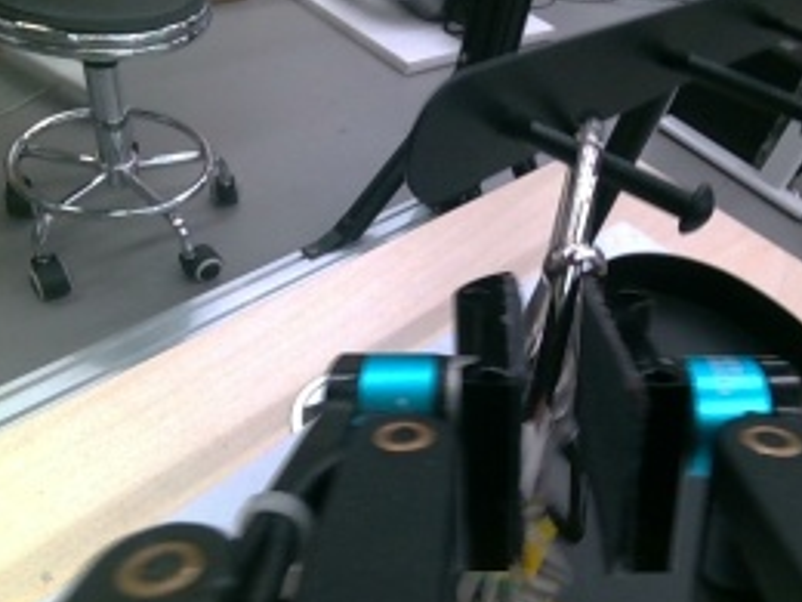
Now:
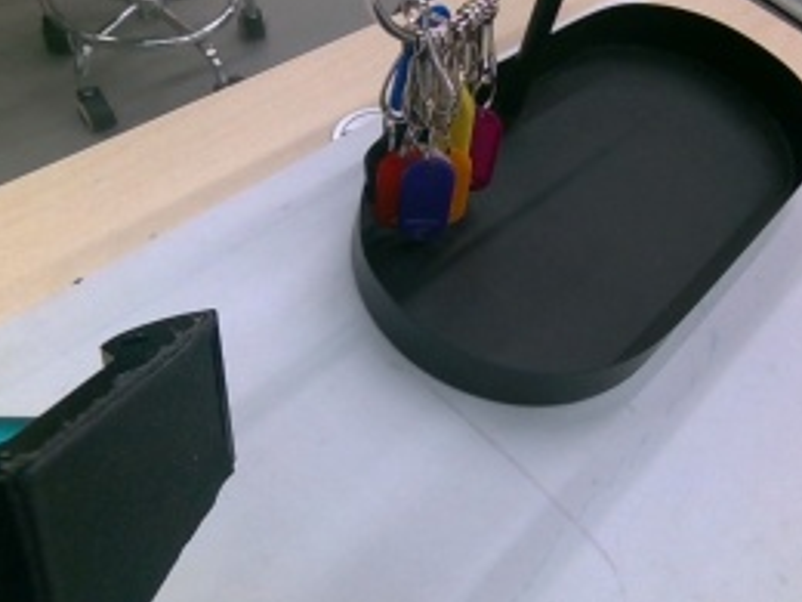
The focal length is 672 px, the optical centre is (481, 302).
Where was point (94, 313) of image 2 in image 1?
out of view
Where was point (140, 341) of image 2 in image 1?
on the gripper
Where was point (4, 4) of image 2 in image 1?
out of view
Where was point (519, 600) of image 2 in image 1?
out of view
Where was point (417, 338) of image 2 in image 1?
out of view
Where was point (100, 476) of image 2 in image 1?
on the gripper
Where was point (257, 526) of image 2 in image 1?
out of view
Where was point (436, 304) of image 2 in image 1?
out of view
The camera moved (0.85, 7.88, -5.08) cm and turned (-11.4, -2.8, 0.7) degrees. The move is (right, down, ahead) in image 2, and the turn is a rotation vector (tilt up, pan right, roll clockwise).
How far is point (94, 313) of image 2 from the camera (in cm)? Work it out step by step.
In image 1: out of view, so can't triangulate
Estimated depth: about 25.7 cm
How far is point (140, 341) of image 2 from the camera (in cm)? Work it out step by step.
In image 1: it moves with the camera, so can't triangulate
Estimated depth: about 8.1 cm
